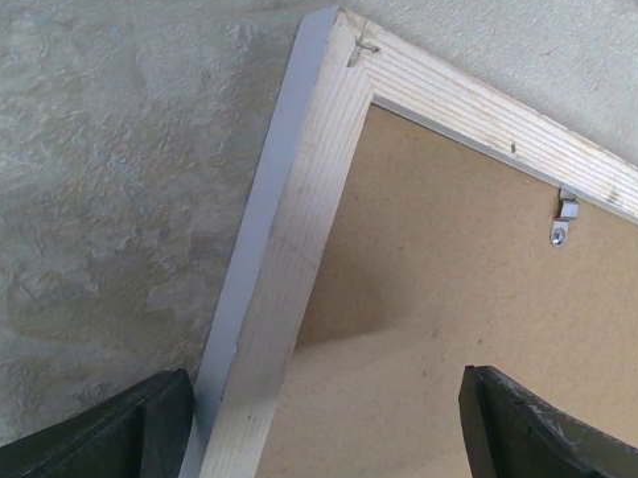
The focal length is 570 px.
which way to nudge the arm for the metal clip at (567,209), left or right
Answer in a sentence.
In the photo, the metal clip at (567,209) is found to the right of the gripper.
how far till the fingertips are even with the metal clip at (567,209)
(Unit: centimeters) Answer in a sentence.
Counting only the direction the gripper points, the metal clip at (567,209) is ahead of the jaw tips by 6.9 centimeters.
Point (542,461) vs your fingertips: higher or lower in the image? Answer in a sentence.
Point (542,461) is lower in the image.
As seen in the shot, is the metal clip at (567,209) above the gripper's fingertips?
Yes.
